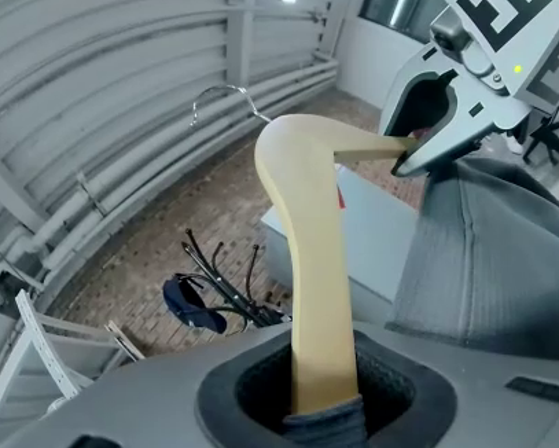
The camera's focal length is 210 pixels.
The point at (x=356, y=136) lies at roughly 5 in from the camera.
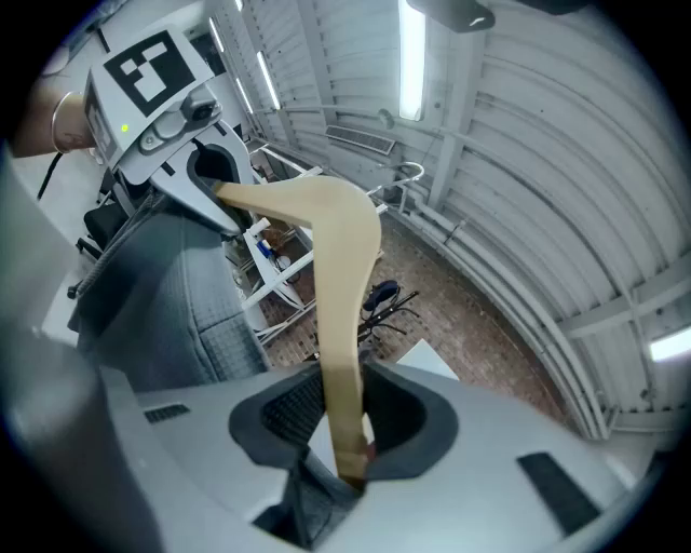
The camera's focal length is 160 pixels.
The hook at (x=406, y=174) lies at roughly 65 in from the camera.
